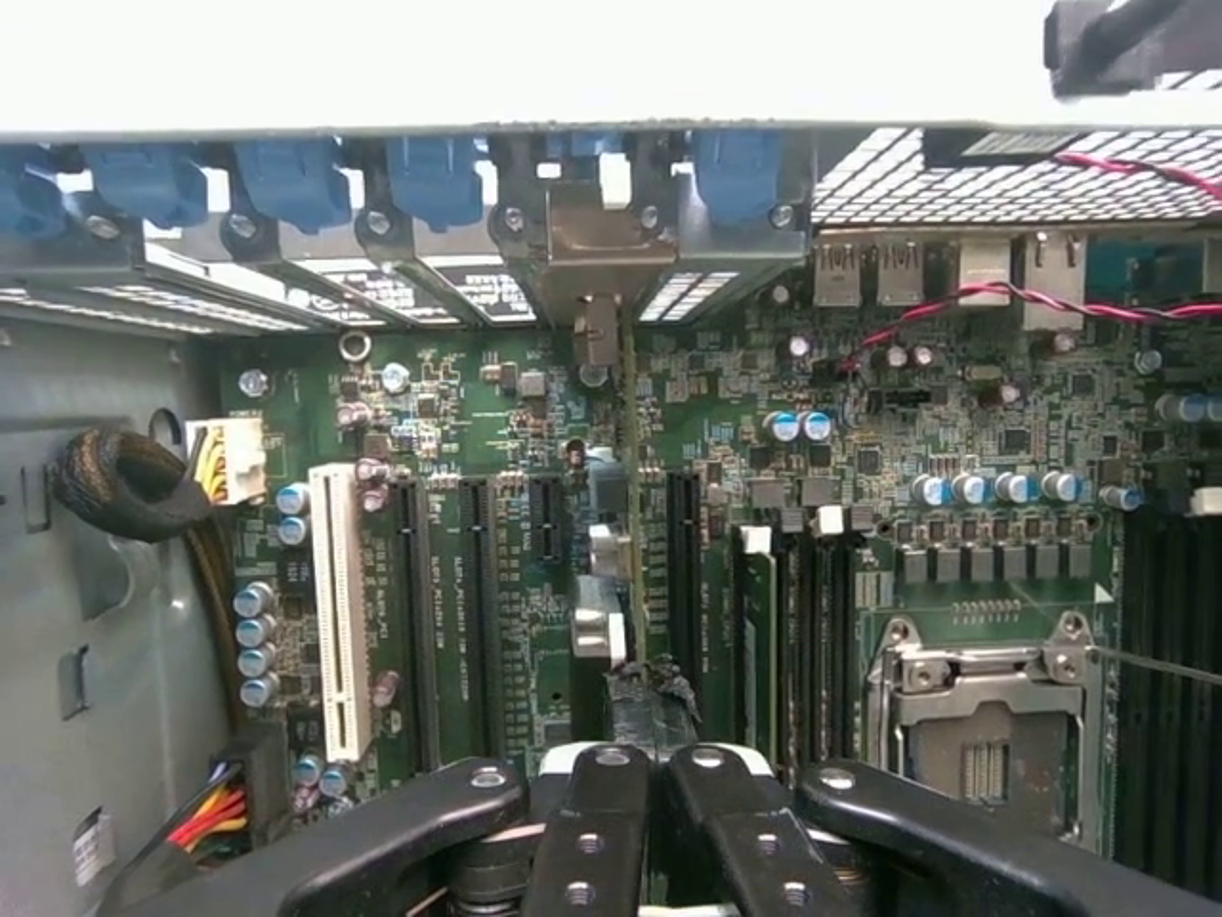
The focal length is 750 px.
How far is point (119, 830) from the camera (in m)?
0.180
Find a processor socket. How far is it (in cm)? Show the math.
Position in the image: (995, 726)
Endpoints: (865, 723), (1100, 731)
Size in pixels = sqrt((1100 - 865)^2 + (731 - 723)^2) = 235 px
Actual size ≈ 7.7 cm
Distance from the camera = focal length * actual size / size in pixels = 750 * 7.7 / 235 = 24.6 cm
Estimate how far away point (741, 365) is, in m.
0.225
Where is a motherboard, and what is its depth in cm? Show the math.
Position in the image: (860, 558)
Endpoints: (238, 527), (1121, 561)
Size in pixels = sqrt((1121 - 238)^2 + (561 - 527)^2) = 884 px
Actual size ≈ 27.2 cm
Distance from the camera = focal length * actual size / size in pixels = 750 * 27.2 / 884 = 23.1 cm
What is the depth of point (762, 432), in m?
0.227
